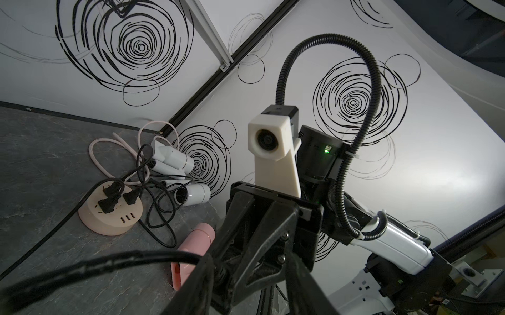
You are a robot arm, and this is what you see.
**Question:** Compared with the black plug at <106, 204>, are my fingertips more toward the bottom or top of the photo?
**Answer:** The fingertips are closer to the bottom edge than the black plug at <106, 204>.

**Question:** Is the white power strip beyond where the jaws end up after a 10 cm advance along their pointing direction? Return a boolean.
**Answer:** true

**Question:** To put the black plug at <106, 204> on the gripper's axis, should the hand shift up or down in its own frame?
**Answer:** Move the gripper down.

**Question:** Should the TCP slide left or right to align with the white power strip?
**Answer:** I'd say left.

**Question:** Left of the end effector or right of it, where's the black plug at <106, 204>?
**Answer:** Going by the photo, left.

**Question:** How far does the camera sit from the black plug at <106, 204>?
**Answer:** Around 34.3 cm.

